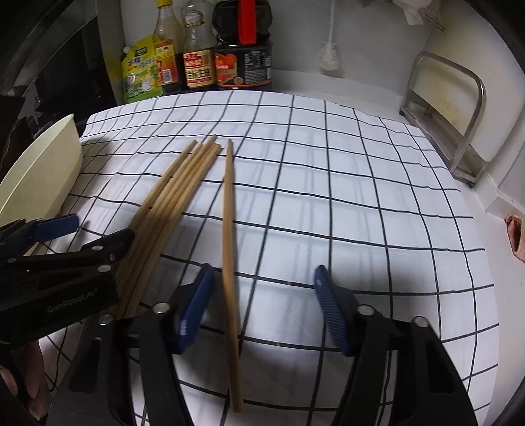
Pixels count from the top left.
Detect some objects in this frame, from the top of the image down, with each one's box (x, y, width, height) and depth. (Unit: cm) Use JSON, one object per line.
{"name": "wooden chopstick", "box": [128, 139, 69, 94], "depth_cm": 16.1}
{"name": "wooden chopstick", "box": [222, 140, 21, 273], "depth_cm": 12.5}
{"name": "wooden chopstick", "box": [125, 144, 96, 174], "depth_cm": 15.5}

